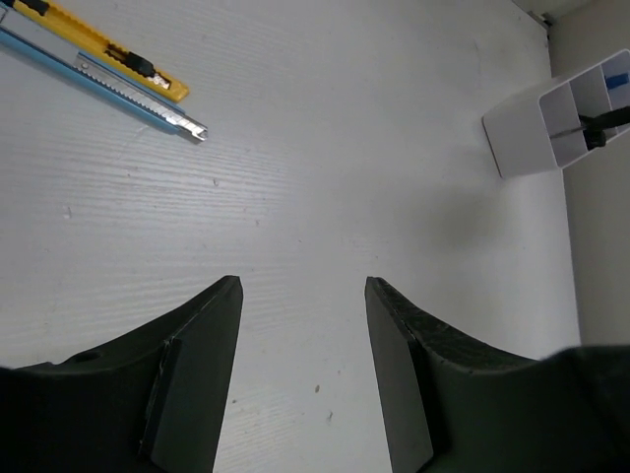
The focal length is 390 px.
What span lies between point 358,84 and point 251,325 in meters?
0.24

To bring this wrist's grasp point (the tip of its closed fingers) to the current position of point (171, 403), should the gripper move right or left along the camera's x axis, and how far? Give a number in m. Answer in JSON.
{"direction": "left", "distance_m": 0.024}

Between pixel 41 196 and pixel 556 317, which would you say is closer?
pixel 41 196

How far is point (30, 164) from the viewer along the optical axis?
0.20 meters

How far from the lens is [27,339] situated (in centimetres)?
19.0

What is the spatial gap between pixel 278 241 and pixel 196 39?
15.0cm

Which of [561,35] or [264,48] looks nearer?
[264,48]

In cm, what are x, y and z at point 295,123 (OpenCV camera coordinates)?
(-1.8, -9.5, 30.8)

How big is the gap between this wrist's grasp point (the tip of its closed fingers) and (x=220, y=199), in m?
0.14

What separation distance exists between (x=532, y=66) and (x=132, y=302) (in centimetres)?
69.0

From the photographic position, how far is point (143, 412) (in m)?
0.07

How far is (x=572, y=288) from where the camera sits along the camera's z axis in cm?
64.8

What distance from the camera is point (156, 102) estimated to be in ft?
0.78

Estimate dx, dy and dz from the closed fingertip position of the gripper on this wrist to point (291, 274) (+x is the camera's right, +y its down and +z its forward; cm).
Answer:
(-1.4, 0.8, 14.4)

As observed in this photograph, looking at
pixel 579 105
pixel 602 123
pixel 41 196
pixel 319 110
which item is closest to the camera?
pixel 41 196

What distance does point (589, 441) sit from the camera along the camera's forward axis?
0.03m

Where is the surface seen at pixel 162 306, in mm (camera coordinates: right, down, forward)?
(-94, 39, 232)

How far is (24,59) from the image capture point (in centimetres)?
20.0

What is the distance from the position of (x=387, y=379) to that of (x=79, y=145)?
0.677ft

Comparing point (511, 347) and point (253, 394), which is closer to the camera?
point (253, 394)

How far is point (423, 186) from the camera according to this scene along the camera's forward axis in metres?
0.41

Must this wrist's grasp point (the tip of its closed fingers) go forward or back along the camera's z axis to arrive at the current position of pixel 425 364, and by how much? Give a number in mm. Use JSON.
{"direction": "back", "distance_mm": 80}

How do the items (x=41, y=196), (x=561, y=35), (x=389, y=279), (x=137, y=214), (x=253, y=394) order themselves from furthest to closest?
(x=561, y=35), (x=389, y=279), (x=253, y=394), (x=137, y=214), (x=41, y=196)

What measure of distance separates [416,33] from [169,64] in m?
0.30

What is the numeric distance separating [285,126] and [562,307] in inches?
21.92

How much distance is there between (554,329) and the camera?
23.05 inches

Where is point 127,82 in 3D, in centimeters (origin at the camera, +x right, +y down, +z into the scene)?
(-11.3, -9.5, 22.7)
